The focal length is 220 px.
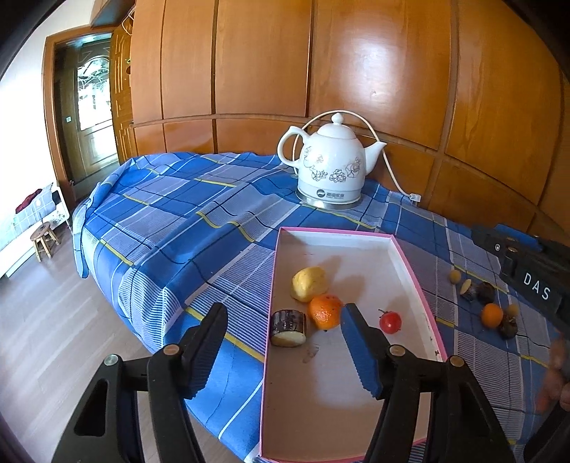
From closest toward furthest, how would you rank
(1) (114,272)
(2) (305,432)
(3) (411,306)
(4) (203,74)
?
(2) (305,432)
(3) (411,306)
(1) (114,272)
(4) (203,74)

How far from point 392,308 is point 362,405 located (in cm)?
13.3

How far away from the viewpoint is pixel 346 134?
385 millimetres

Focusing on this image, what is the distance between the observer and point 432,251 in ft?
1.147

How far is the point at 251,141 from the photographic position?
2.255ft

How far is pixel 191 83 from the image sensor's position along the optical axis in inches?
24.97

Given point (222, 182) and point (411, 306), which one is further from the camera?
point (222, 182)

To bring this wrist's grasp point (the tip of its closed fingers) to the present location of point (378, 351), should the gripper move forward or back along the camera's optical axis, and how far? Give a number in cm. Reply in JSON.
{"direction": "back", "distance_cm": 5.7}

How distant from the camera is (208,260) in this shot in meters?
0.290

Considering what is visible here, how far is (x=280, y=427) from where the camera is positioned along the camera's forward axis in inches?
5.65

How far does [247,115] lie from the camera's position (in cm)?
63.4

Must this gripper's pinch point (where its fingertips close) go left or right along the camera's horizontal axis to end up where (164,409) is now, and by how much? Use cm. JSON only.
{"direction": "left", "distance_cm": 3.4}

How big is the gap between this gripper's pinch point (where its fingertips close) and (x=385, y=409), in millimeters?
90

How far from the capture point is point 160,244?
1.028ft

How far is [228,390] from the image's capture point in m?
0.181

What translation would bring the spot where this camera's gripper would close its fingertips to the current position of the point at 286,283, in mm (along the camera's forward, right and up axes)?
(147, 5, -9)

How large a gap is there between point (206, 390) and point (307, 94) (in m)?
0.685

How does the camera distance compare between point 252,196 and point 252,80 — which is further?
point 252,80

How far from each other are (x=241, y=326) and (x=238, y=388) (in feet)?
0.227

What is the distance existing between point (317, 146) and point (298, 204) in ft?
0.422

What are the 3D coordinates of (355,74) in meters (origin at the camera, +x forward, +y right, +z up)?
(0.410, 0.186, 0.452)

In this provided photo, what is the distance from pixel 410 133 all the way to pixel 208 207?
51.7cm

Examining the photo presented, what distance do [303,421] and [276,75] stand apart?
761 mm

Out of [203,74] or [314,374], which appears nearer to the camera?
[314,374]

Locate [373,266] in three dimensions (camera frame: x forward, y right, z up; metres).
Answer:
(0.307, 0.135, -0.027)

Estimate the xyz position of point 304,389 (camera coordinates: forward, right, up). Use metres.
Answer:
(0.174, 0.020, -0.132)

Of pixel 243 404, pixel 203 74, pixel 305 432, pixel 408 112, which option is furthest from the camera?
pixel 203 74
